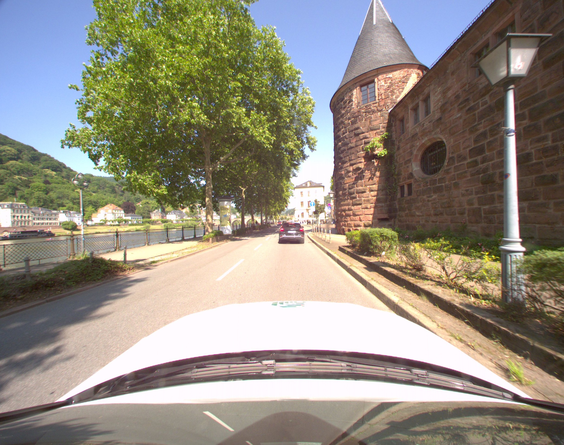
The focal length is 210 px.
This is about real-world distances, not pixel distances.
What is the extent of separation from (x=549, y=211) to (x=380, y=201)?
29.4 feet

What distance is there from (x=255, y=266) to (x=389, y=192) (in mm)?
11788

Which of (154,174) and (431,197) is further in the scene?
(154,174)

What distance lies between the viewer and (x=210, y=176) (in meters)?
18.0

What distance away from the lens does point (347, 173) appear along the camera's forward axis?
55.1 feet

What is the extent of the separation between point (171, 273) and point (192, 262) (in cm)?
204

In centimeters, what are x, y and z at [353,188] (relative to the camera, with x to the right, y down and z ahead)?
(524, -253, 1627)

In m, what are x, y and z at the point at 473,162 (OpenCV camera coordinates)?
(7.65, -2.38, 8.63)

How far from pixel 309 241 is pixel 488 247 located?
35.0ft

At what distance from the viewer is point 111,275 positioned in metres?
6.77

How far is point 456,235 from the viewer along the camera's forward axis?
31.8 feet

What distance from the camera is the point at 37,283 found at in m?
4.89

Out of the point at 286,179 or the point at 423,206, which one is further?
the point at 286,179

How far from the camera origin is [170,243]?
631 inches

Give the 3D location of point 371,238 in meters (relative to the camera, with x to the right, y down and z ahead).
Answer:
(2.59, 0.50, 6.43)

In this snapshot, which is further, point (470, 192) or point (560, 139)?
point (470, 192)

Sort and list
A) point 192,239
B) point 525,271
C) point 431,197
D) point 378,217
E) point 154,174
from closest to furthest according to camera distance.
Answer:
1. point 525,271
2. point 431,197
3. point 154,174
4. point 378,217
5. point 192,239

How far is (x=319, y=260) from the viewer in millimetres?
8258

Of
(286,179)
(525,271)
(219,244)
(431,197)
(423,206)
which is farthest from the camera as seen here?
(286,179)

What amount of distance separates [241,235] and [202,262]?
15.9 meters

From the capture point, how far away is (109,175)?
553 inches

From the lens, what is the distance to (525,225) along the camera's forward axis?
22.7ft

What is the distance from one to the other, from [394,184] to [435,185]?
387cm
